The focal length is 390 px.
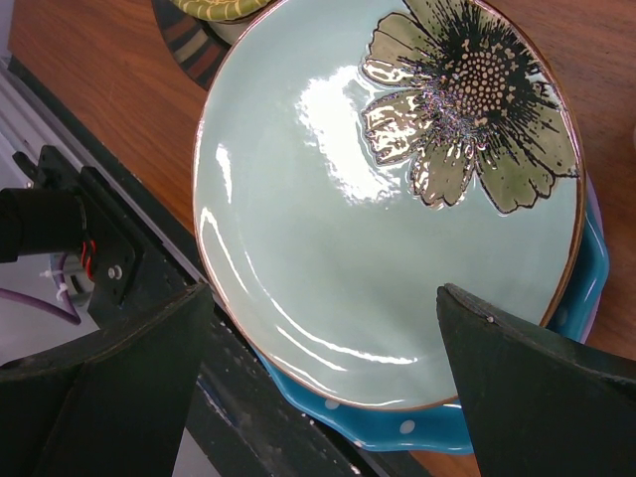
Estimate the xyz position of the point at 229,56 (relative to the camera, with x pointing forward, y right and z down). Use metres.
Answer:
(0.196, -0.049, -0.095)

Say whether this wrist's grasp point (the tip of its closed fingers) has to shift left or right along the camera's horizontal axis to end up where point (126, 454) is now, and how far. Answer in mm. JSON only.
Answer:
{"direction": "left", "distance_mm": 44}

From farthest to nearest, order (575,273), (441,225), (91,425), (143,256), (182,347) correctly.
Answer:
(143,256)
(441,225)
(575,273)
(182,347)
(91,425)

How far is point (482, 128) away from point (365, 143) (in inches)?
2.09

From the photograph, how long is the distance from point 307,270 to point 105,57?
320 millimetres

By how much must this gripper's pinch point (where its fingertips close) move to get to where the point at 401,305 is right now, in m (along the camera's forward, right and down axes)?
(0.037, 0.038, 0.011)

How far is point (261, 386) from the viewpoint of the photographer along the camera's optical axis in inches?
11.40

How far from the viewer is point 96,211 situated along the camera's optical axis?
0.371m

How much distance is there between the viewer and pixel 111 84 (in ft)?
1.201

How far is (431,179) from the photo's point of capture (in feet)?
0.568

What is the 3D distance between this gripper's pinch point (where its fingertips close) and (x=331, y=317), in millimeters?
60

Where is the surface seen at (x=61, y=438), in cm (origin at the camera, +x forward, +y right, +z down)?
(6.7, -4.6, 3.4)

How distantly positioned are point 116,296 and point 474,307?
14.05 inches

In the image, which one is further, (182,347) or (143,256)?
(143,256)

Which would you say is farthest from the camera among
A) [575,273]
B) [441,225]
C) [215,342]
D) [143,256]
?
[143,256]

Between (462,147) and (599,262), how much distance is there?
0.221ft

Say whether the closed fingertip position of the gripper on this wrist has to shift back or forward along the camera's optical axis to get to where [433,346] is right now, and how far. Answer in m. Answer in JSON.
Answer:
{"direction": "forward", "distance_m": 0.029}

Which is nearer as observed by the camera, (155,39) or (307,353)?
(307,353)

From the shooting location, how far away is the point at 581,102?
172 mm

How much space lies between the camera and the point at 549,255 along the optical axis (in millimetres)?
144

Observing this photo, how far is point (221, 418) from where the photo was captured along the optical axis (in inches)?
12.36

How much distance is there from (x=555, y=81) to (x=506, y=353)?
0.317 feet

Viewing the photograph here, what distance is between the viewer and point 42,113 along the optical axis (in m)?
0.444

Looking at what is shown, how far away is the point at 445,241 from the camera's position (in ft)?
0.568

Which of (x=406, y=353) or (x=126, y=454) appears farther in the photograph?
(x=406, y=353)

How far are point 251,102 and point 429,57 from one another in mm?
92

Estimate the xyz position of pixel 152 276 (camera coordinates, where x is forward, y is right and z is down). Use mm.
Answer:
(349, -156, 29)
